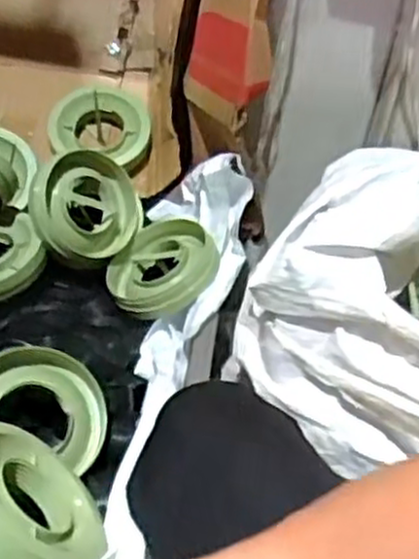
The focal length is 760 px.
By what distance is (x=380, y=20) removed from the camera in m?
0.864

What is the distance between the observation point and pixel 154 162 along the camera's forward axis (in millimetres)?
1018

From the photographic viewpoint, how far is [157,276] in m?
0.865

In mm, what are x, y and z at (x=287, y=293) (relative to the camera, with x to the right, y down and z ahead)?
(67, 12, 672)

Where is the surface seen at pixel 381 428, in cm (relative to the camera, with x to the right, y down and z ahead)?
(14.3, 12.4, 64.5)

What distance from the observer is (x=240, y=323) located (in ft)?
2.455

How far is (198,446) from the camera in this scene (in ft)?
1.900

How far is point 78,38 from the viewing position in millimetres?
1088

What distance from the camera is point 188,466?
0.577 m

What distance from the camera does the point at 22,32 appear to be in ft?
3.383

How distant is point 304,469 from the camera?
1.912 ft

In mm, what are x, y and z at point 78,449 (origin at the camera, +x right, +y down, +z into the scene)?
(-117, 151, 668)
